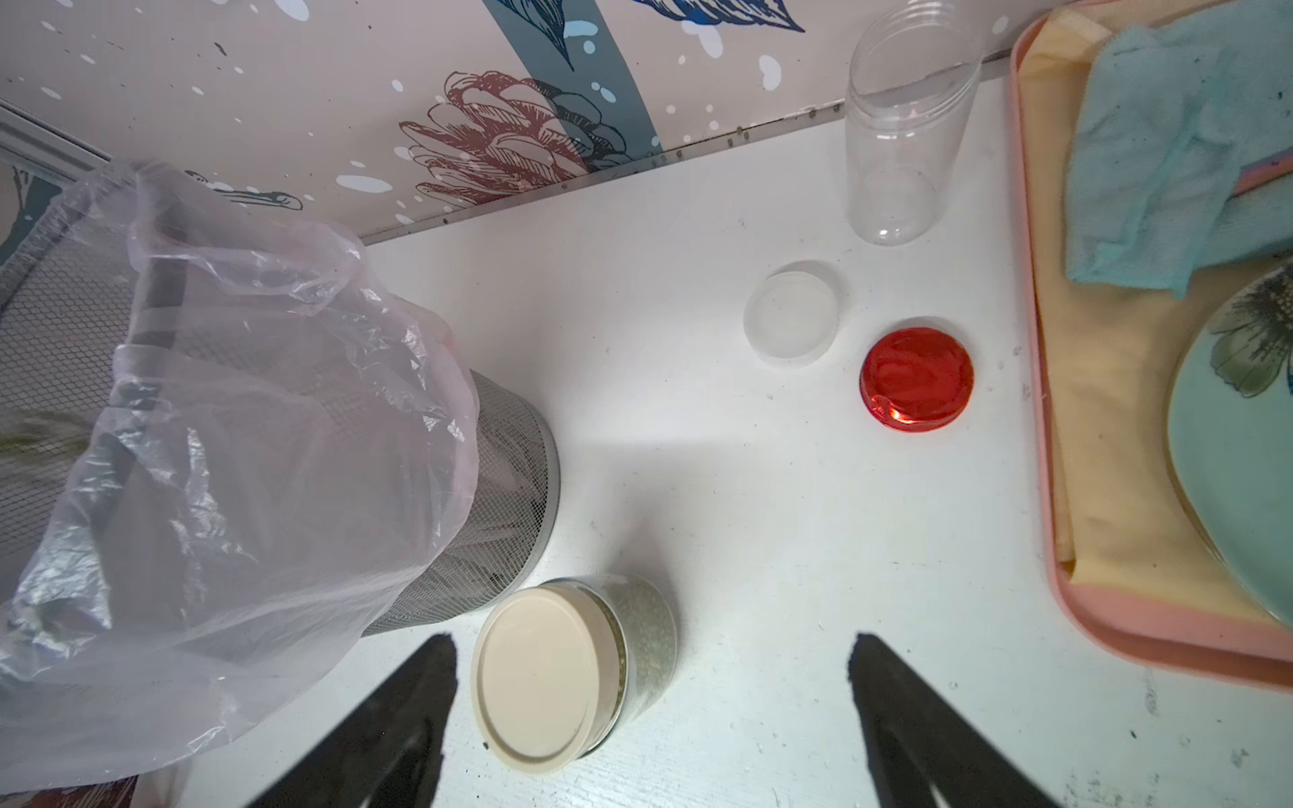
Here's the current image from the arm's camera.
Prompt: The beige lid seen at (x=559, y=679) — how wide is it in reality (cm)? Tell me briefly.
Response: About 8.2 centimeters.

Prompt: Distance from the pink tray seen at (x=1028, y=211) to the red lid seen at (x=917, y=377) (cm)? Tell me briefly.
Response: Around 12.3 centimeters.

